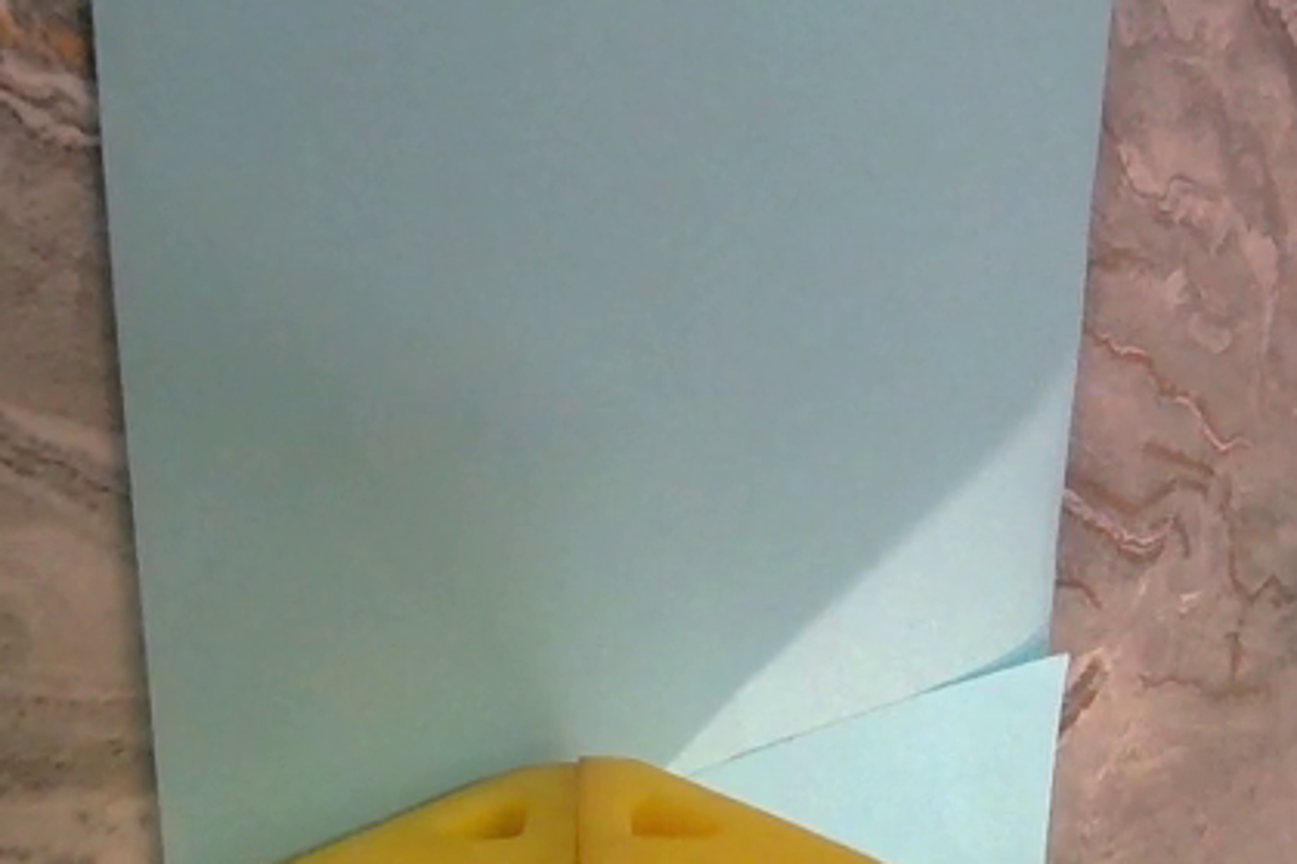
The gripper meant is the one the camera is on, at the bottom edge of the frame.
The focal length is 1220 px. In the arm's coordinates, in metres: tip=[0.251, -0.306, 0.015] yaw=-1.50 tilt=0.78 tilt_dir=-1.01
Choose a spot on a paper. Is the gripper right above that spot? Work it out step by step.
Paper: pixel (598, 13)
Going straight down, the gripper lands at: (548, 821)
Error right in the picture ~ 0.004 m
Error up in the picture ~ 0.061 m
Picture right, in the arm's axes = (cos(yaw), sin(yaw)) = (cos(-1.50), sin(-1.50)) = (0.071, -0.997)
Picture up, in the arm's axes = (-sin(yaw), cos(yaw)) = (0.997, 0.071)
Move = error right * picture right + error up * picture up = 0.004 * (0.071, -0.997) + 0.061 * (0.997, 0.071) = (0.061, 0.000) m
Goal = tip + move = (0.251, -0.306) + (0.061, 0.000) = (0.312, -0.306) m
Length of the move = sqrt(0.061**2 + 0.000**2) = 0.061 m
Lined up (within 0.02 m)? 0.061 >= 0.02, so no
